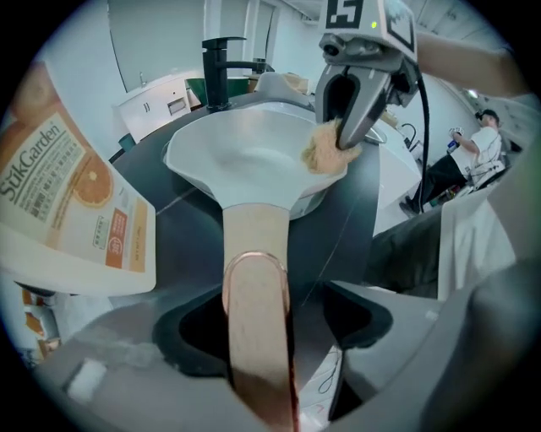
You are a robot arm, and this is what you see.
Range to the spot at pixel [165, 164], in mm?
approx. 162 millimetres

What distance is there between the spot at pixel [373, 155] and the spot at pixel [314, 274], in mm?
approx. 319 millimetres

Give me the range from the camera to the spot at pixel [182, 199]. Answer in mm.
approx. 138 millimetres

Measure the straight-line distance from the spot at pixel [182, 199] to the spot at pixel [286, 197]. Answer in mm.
approx. 129 millimetres

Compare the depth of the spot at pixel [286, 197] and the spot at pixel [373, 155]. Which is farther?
the spot at pixel [373, 155]

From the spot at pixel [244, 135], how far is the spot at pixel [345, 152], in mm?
approx. 218 millimetres

